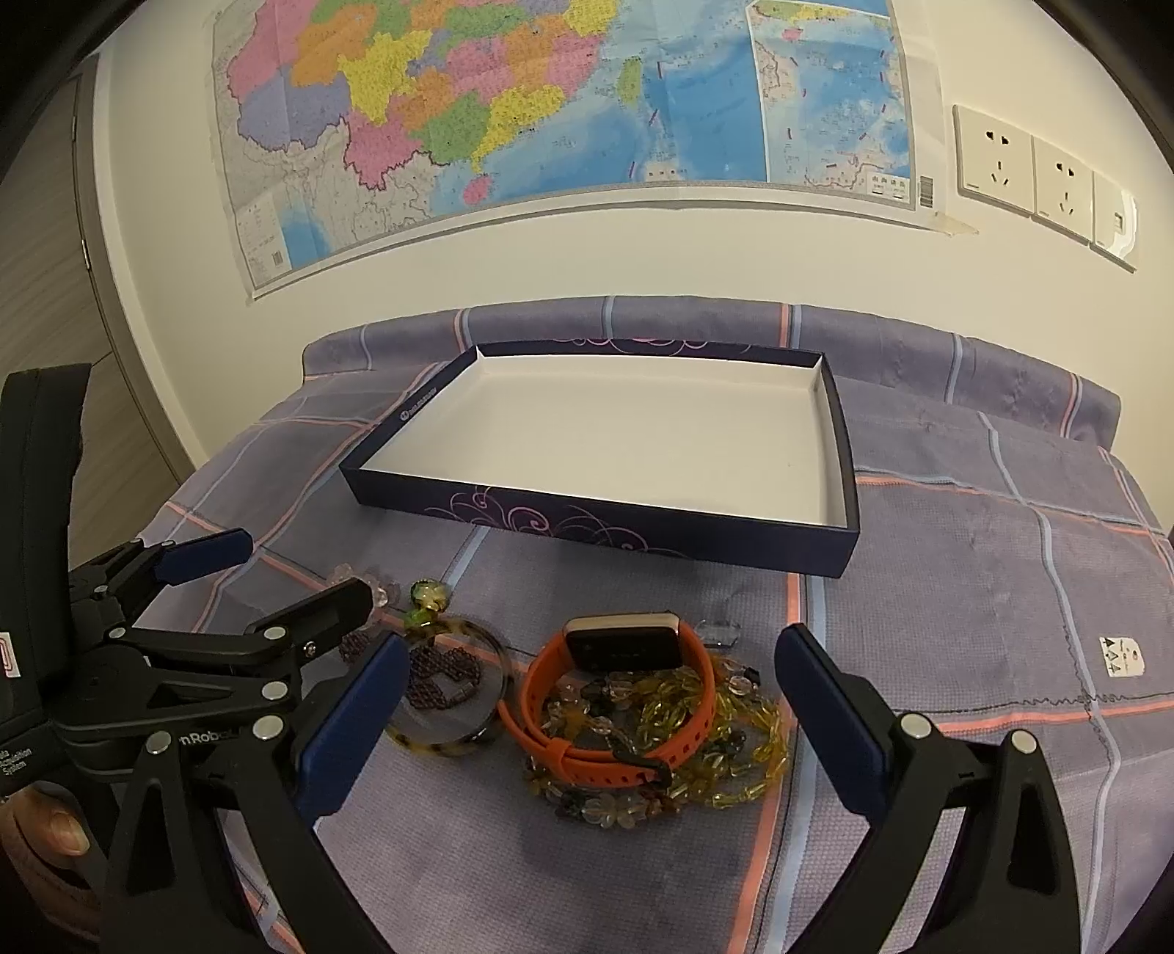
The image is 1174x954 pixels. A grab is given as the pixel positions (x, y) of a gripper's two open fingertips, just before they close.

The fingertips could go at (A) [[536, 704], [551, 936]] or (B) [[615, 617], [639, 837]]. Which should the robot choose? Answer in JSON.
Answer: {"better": "B", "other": "finger_hits_object"}

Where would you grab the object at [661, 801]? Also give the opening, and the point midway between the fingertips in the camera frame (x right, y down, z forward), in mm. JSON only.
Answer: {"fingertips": [[488, 729], [708, 644]], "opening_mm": 89, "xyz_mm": [4, 67, 156]}

